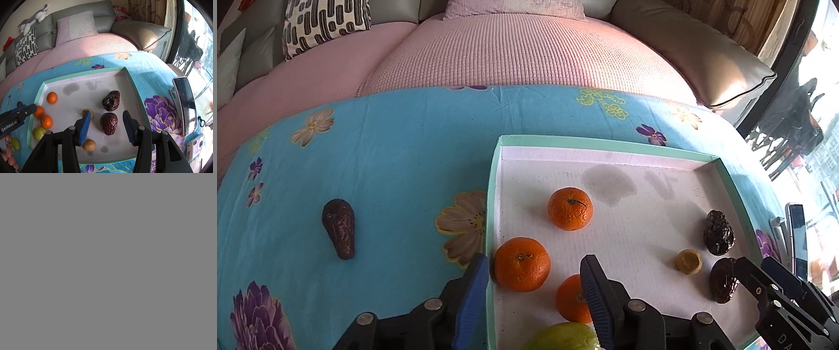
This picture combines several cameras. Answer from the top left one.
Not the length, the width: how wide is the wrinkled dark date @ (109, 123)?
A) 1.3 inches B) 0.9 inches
A) 1.3 inches
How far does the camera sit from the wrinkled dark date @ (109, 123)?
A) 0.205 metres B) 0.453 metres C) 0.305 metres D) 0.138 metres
D) 0.138 metres
